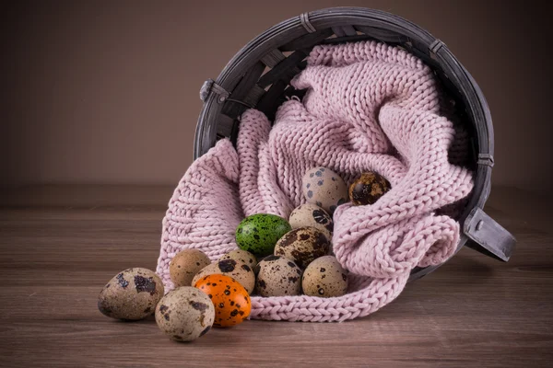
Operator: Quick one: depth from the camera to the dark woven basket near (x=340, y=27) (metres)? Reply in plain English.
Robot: The camera is separated from the dark woven basket near (x=340, y=27) by 0.641 m.
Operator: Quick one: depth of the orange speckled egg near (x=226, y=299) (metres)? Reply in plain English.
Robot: The camera is separated from the orange speckled egg near (x=226, y=299) by 0.520 m.
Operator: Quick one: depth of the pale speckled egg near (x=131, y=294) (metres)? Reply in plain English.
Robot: The camera is separated from the pale speckled egg near (x=131, y=294) by 0.525 m.
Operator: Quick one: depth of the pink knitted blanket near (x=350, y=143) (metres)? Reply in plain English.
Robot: The camera is separated from the pink knitted blanket near (x=350, y=143) by 0.654 m.
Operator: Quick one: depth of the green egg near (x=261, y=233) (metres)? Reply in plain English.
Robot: The camera is separated from the green egg near (x=261, y=233) by 0.591 m.
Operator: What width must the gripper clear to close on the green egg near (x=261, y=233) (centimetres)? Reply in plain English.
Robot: Width-wise, the green egg near (x=261, y=233) comes in at 2.3 cm.
